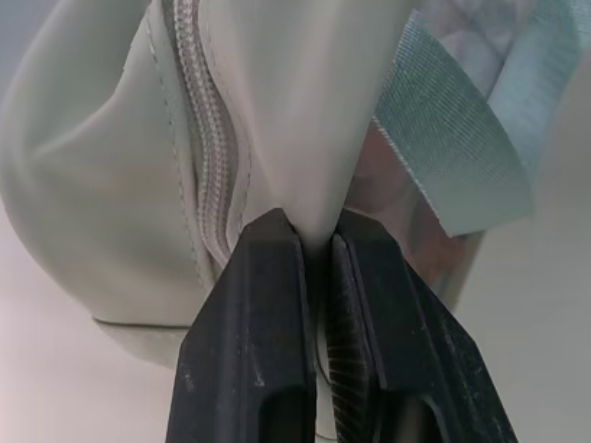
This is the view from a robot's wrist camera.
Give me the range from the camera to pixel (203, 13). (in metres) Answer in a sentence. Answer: The distance between the lens and pixel (203, 13) is 0.095 meters.
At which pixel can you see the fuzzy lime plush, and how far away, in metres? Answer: I can't find the fuzzy lime plush in this picture.
